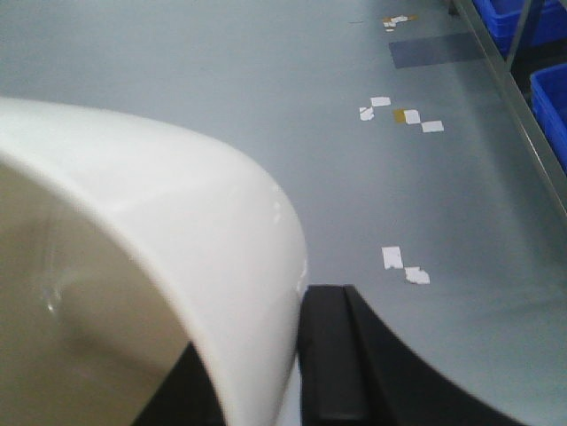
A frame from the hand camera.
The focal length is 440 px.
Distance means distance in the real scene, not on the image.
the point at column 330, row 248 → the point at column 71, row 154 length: 119.8 centimeters
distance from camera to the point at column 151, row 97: 181.4 centimeters
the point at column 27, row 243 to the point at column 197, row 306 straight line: 10.4 centimeters
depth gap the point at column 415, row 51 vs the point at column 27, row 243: 165.6 centimeters
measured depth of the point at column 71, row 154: 7.7 centimeters
